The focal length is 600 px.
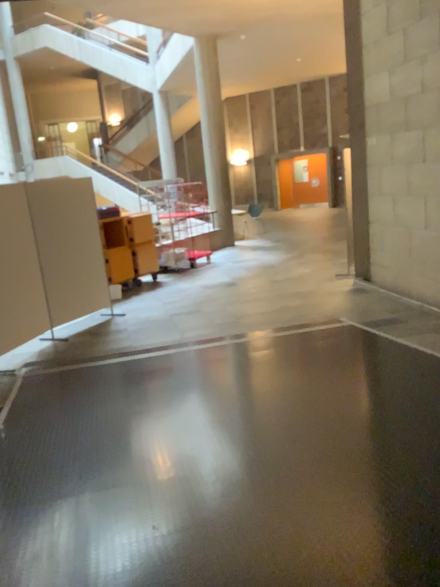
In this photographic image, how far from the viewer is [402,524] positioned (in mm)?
2525

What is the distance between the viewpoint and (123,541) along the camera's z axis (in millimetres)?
2649

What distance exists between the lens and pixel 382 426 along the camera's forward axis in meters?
3.58

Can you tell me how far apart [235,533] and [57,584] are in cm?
77

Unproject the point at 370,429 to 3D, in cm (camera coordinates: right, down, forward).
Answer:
(90, 81, 358)

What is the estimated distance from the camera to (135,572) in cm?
239

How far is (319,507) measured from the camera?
2756 mm

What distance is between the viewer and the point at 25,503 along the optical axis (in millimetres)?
3113

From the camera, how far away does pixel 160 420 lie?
163 inches

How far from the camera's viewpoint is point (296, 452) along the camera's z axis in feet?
11.1

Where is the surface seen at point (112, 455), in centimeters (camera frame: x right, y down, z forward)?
(-66, 99, 366)

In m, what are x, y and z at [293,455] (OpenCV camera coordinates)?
(0.41, 0.91, 3.34)

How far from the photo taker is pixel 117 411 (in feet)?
14.5
